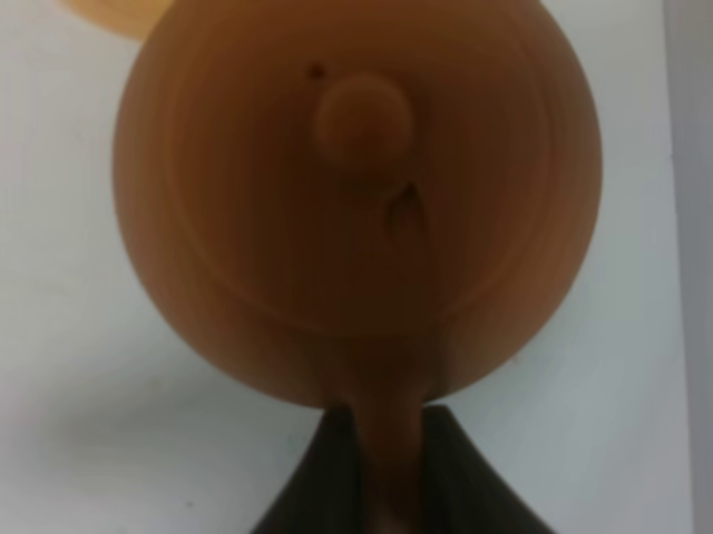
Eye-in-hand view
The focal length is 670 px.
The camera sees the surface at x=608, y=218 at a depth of 269 millimetres.
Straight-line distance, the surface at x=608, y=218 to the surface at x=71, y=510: 214 millimetres.
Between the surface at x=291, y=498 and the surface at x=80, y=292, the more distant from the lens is the surface at x=80, y=292.
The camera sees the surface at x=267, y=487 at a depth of 212 millimetres.
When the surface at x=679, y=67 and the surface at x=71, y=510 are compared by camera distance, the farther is the surface at x=679, y=67.
